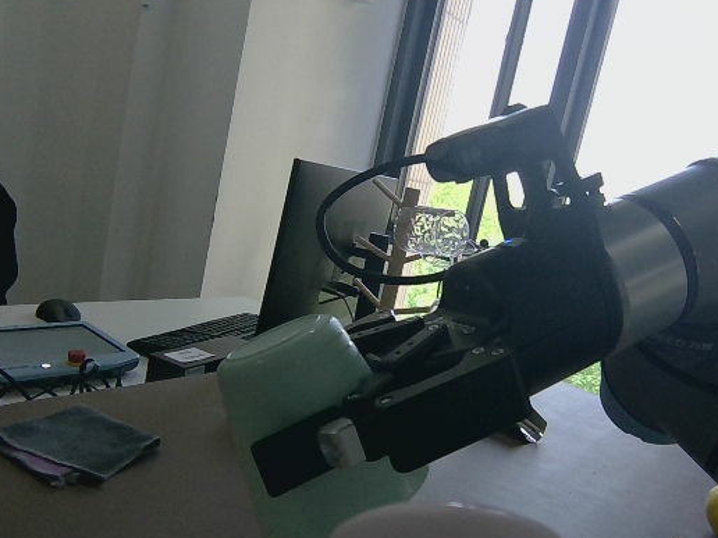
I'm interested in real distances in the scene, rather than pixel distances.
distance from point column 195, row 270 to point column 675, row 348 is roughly 2.288 m
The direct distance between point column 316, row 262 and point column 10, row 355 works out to 0.536 m.
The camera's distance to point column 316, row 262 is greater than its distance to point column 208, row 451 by 0.463 m.
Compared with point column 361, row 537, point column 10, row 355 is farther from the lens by 0.970 m.
